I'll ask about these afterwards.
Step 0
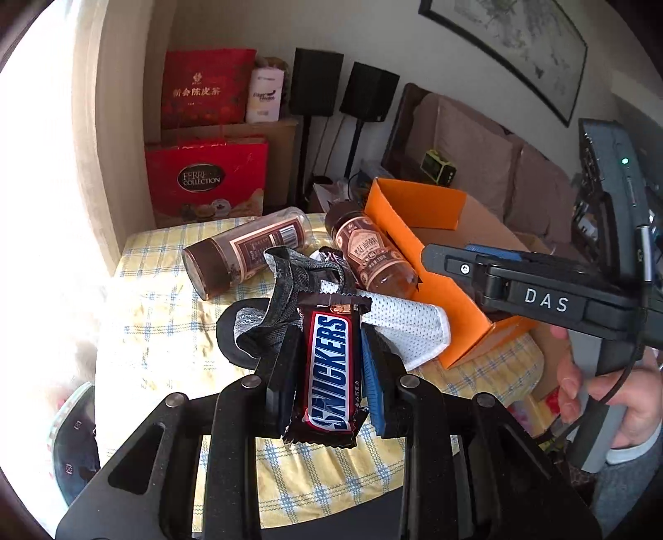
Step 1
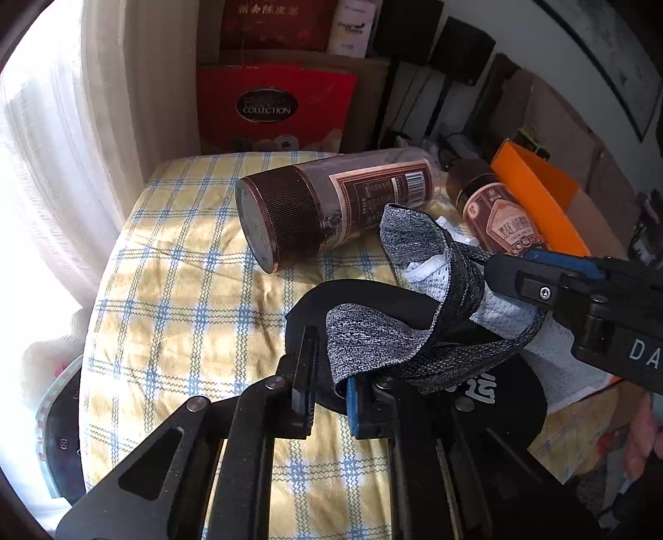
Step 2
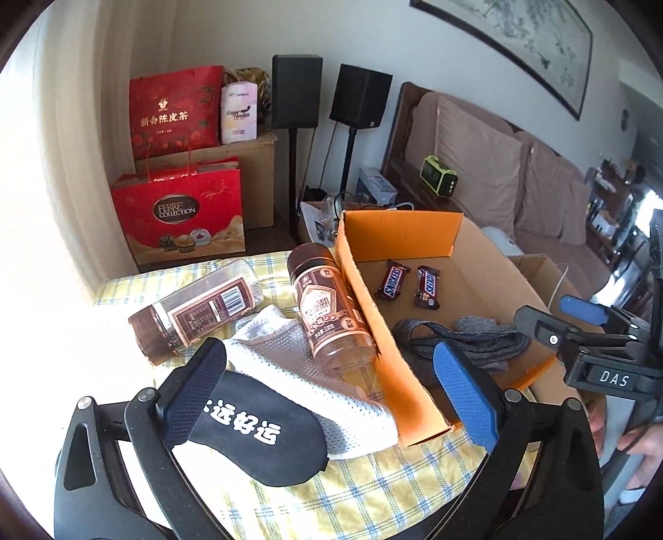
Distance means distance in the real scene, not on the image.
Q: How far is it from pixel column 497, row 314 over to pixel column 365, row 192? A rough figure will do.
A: Straight line: 803 millimetres.
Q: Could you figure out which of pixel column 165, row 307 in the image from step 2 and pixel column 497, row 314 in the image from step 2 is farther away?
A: Pixel column 497, row 314 in the image from step 2 is further away.
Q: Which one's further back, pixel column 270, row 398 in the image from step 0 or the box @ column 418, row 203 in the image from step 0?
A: I think the box @ column 418, row 203 in the image from step 0.
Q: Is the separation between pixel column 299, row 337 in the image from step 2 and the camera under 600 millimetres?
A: yes
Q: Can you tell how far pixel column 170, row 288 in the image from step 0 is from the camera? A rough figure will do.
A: Maybe 273 millimetres.
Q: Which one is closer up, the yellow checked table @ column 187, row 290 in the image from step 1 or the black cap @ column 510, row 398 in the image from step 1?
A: The black cap is closer to the camera.
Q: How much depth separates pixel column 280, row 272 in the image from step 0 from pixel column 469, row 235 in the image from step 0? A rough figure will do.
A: by 279 millimetres
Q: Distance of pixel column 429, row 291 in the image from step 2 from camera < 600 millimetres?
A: yes
